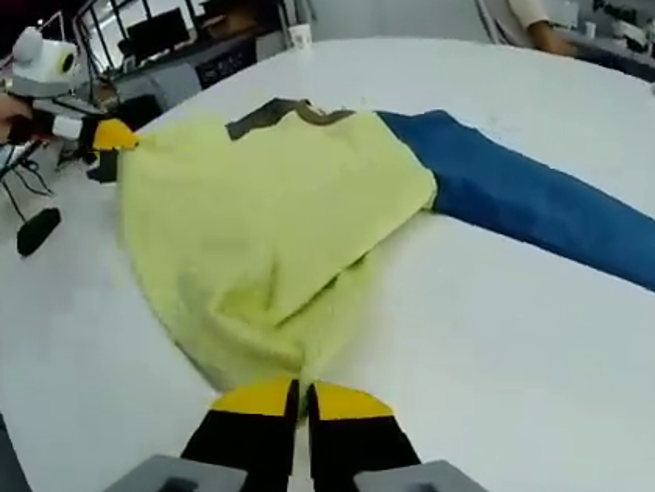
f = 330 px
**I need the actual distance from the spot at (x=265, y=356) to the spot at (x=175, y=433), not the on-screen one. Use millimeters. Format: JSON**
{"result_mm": 55}

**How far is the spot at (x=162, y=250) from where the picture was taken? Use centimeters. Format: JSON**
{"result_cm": 16.6}

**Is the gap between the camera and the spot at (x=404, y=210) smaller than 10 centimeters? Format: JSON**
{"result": false}

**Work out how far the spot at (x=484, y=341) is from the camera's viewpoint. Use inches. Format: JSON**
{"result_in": 5.4}

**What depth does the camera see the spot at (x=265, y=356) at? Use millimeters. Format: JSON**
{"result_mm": 127}

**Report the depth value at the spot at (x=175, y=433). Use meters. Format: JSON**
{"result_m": 0.114}

